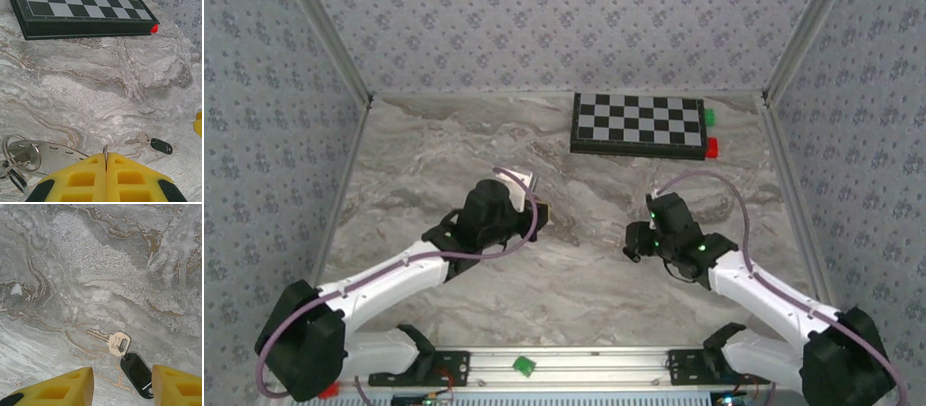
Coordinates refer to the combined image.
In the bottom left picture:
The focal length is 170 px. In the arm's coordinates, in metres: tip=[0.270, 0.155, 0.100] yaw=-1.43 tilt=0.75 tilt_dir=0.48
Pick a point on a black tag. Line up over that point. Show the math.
Black tag: pixel (137, 375)
Going straight down, the gripper lands at: (148, 364)
Offset right in the picture ≈ -0.012 m
Offset up in the picture ≈ -0.010 m
Picture right, in the arm's axes = (cos(yaw), sin(yaw)) = (cos(-1.43), sin(-1.43)) = (0.140, -0.990)
Picture up, in the arm's axes = (-sin(yaw), cos(yaw)) = (0.990, 0.140)
Move = offset right · picture right + offset up · picture up = -0.012 · (0.140, -0.990) + (-0.010) · (0.990, 0.140) = (-0.012, 0.010) m
Target = tip + move = (0.270, 0.155) + (-0.012, 0.010) = (0.258, 0.165) m
Distance to move = √((-0.012)² + 0.010²) = 0.016 m
Lined up already (within 0.02 m)? 0.016 < 0.02, so yes
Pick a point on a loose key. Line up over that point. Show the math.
Loose key: pixel (116, 343)
Going straight down, the gripper lands at: (148, 364)
Offset right in the picture ≈ -0.033 m
Offset up in the picture ≈ 0.023 m
Picture right, in the arm's axes = (cos(yaw), sin(yaw)) = (cos(-1.43), sin(-1.43)) = (0.140, -0.990)
Picture up, in the arm's axes = (-sin(yaw), cos(yaw)) = (0.990, 0.140)
Move = offset right · picture right + offset up · picture up = -0.033 · (0.140, -0.990) + 0.023 · (0.990, 0.140) = (0.018, 0.036) m
Target = tip + move = (0.270, 0.155) + (0.018, 0.036) = (0.288, 0.191) m
Distance to move = √(0.018² + 0.036²) = 0.040 m
Lined up already (within 0.02 m)? 0.040 ≥ 0.02, so no
